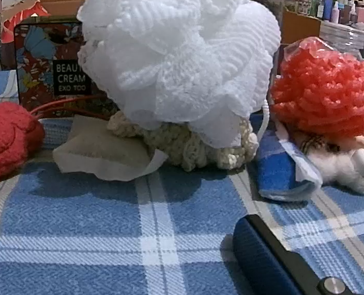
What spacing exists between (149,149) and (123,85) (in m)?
0.050

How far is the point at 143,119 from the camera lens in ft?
0.412

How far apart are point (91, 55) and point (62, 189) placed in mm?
59

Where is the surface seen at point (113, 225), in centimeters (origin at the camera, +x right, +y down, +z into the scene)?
(-2.5, 3.0, 11.7)

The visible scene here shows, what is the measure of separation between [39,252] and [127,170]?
0.188ft

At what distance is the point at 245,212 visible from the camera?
134 millimetres

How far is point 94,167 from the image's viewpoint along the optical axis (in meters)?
0.139

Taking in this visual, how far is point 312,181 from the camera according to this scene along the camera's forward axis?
0.138m

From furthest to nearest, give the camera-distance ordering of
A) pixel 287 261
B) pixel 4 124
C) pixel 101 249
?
1. pixel 4 124
2. pixel 101 249
3. pixel 287 261

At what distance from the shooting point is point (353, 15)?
4.297ft

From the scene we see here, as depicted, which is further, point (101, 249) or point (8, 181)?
point (8, 181)

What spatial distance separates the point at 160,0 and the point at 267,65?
5.3cm

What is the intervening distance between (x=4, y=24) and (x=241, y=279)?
0.888 feet

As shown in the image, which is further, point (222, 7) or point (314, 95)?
point (314, 95)

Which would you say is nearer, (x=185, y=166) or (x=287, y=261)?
(x=287, y=261)

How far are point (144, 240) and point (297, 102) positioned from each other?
0.369ft

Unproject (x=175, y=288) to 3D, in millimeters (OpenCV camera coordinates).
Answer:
(0, 45, 95)

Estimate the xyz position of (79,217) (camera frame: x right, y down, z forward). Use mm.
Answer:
(-39, 28, 117)

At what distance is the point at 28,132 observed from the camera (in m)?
0.140

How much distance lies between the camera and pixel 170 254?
4.26 inches

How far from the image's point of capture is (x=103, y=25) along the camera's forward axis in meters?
0.109

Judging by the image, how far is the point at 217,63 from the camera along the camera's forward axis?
11.4 centimetres

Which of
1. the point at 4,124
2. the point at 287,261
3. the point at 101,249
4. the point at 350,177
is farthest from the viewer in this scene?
the point at 350,177
